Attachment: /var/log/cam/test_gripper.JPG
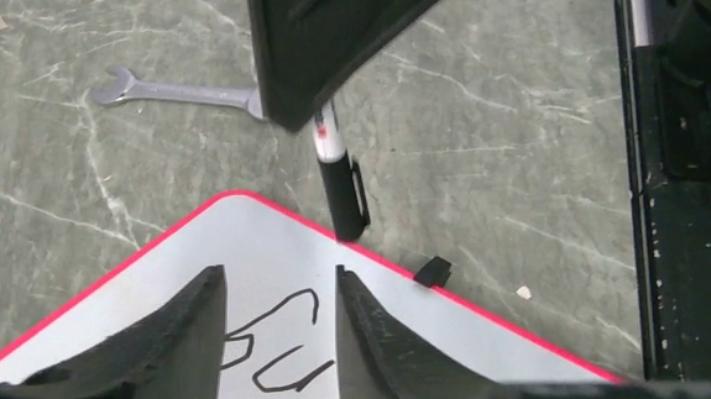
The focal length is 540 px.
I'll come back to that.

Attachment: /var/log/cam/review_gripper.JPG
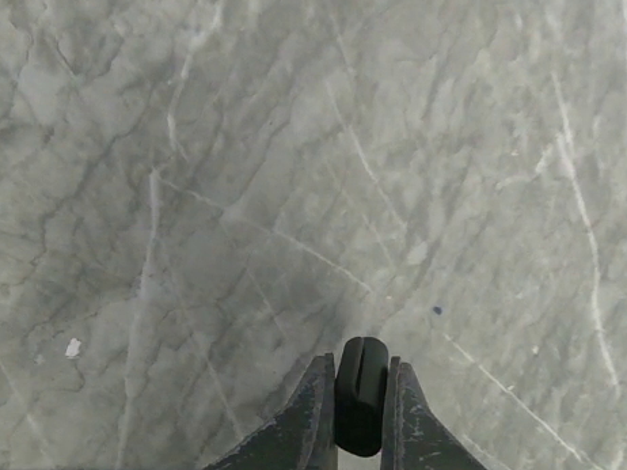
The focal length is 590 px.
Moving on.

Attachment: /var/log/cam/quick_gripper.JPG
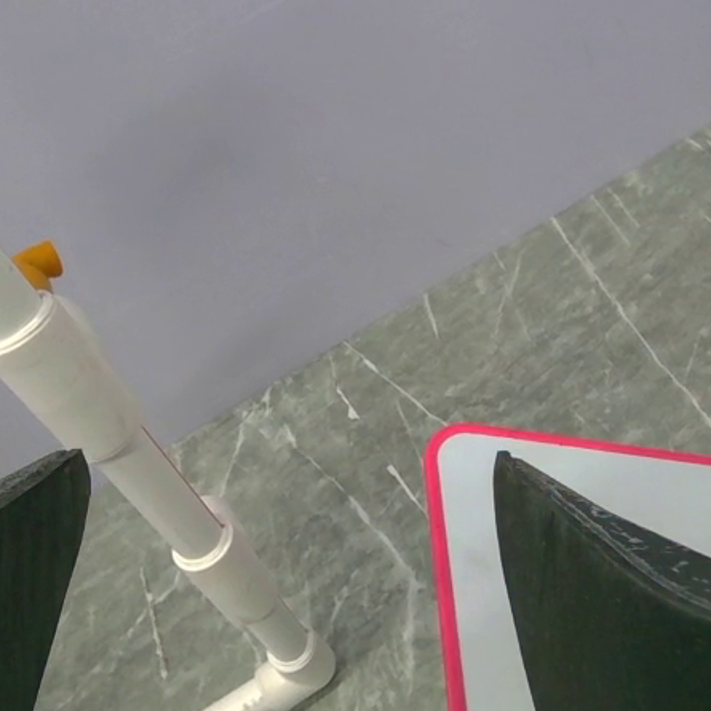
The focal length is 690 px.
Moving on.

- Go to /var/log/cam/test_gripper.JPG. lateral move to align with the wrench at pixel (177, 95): 0.122 m left
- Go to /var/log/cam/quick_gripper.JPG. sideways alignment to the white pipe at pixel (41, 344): 0.092 m left
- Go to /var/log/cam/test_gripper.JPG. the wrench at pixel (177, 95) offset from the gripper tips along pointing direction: 0.345 m
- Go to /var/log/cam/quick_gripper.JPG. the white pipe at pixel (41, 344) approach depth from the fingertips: 0.082 m
